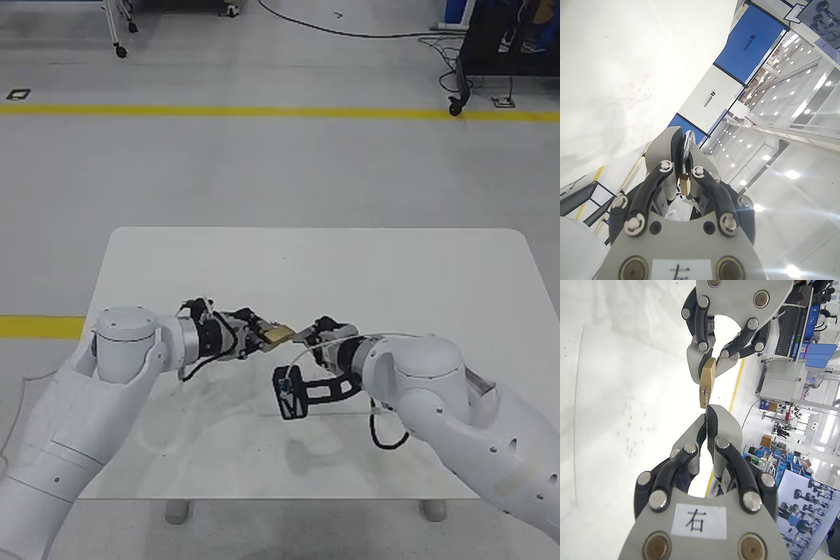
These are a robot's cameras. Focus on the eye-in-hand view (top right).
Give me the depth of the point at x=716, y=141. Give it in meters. About 12.36 m.
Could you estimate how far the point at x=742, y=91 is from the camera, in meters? About 3.02 m.
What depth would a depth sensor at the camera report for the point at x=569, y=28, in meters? About 0.08 m.
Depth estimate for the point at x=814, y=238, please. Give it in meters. About 5.76 m.
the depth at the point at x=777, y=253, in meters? About 6.55 m.
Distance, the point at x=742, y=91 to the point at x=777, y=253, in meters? About 8.50 m.
